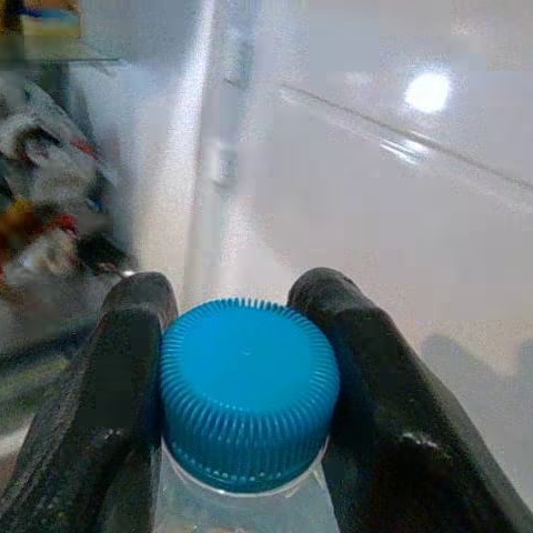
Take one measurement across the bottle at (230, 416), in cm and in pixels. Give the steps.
True size ≈ 2.5 cm
Edge pixels: (163, 416), (331, 417)
Size in the image = √((331 − 163)² + (417 − 416)²) = 168 px
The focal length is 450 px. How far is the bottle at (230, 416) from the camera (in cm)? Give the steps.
Depth = focal length × true size ÷ size in the image = 450 × 2.5 ÷ 168 = 6.7 cm
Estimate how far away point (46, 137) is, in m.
0.526
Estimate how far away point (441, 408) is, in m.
0.061
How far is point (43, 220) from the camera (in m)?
0.553
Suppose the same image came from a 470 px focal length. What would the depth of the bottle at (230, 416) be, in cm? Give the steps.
Depth = focal length × true size ÷ size in the image = 470 × 2.5 ÷ 168 = 7.0 cm
